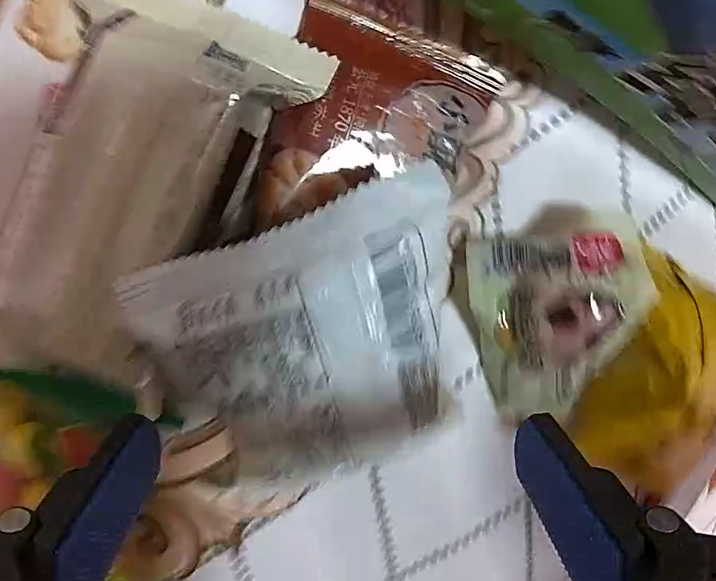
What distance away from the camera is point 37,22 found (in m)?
0.094

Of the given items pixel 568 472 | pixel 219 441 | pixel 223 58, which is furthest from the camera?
pixel 219 441

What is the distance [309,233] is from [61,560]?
9.0 cm

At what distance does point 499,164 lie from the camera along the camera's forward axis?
134mm

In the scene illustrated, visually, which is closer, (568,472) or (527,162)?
(568,472)

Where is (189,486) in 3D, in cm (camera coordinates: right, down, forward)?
(-4.9, 5.8, 12.9)

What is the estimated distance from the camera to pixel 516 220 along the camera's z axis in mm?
139

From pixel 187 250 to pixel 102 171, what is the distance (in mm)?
30

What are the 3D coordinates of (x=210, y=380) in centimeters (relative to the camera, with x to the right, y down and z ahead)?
(-3.9, 2.4, 12.6)

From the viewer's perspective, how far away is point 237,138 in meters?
0.116

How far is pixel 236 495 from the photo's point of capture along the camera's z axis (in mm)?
134

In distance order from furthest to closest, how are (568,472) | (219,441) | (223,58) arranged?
(219,441)
(223,58)
(568,472)

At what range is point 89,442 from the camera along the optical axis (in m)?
0.114

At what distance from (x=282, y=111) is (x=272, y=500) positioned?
0.364ft

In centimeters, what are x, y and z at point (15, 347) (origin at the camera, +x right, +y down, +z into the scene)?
(-9.3, 1.6, 10.9)

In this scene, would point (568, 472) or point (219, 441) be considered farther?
point (219, 441)

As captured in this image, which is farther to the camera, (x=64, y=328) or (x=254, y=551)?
(x=254, y=551)

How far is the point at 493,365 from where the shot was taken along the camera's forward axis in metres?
0.145

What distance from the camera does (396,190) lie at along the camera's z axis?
0.121m

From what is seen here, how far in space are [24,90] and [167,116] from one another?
0.042 meters

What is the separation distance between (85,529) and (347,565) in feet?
0.334

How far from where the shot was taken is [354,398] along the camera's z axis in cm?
13.6
